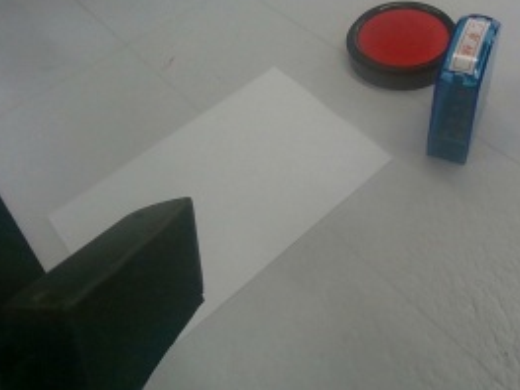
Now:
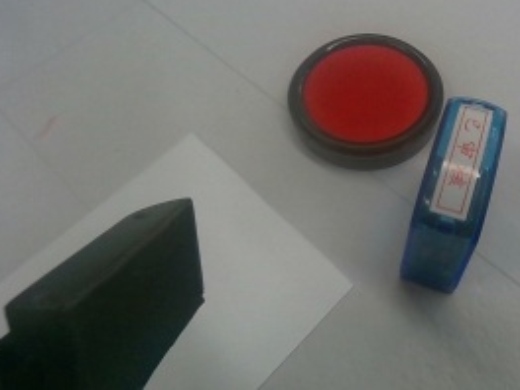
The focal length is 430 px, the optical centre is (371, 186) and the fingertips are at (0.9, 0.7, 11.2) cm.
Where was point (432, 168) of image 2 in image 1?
[449, 51]
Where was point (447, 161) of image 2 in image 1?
[460, 42]
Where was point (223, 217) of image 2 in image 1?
[297, 117]
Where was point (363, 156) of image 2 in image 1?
[401, 75]
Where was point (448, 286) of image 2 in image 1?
[461, 153]
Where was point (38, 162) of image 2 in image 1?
[163, 84]
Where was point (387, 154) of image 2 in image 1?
[418, 75]
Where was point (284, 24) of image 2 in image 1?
out of view
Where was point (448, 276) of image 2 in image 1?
[460, 143]
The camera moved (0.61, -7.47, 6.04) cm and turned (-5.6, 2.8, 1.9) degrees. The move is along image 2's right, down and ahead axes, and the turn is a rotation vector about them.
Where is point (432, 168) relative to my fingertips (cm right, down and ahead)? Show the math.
Same point in image 1: (449, 51)
Lens distortion: small
With the camera's turn undone = (449, 51) rotated by (5.6, -2.8, -1.9) degrees = (425, 2)
Disparity in y = 2 - 168 = -166 px
Pixels from centre = 2 - 186 = -184 px
Depth = (focal length * move down - pixels from centre * move ahead) / disparity = (430 * (-7.47) - (-184) * 6.04) / (-166) = (-3212.1 - (-1111.36)) / (-166) = -2100.74 / (-166) = 12.7 cm
Right of the camera = (x - centre x) * depth / focal length = (432 - 371) * 12.7 / 430 = 1.8 cm
Down from the camera = (y - centre y) * depth / focal length = (168 - 186) * 12.7 / 430 = -0.5 cm
Offset = (right, down, depth) - fingertips = (1.8, -0.5, 12.7) - (0.9, 0.7, 11.2) = (0.9, -1.2, 1.5) cm
If I closed now, would that point be between the fingertips? no
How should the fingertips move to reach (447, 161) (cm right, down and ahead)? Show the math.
Same point in image 1: (460, 42)
Lens distortion: small
With the camera's turn undone = (460, 42) rotated by (5.6, -2.8, -1.9) degrees = (436, -8)
Disparity in y = -8 - 161 = -169 px
Pixels from centre = -8 - 186 = -194 px
Depth = (focal length * move down - pixels from centre * move ahead) / disparity = (430 * (-7.47) - (-194) * 6.04) / (-169) = (-3212.1 - (-1171.76)) / (-169) = -2040.34 / (-169) = 12.1 cm
Right of the camera = (x - centre x) * depth / focal length = (447 - 371) * 12.1 / 430 = 2.1 cm
Down from the camera = (y - centre y) * depth / focal length = (161 - 186) * 12.1 / 430 = -0.7 cm
Offset = (right, down, depth) - fingertips = (2.1, -0.7, 12.1) - (0.9, 0.7, 11.2) = (1.2, -1.4, 0.9) cm
If I closed now, would that point be between the fingertips? maybe
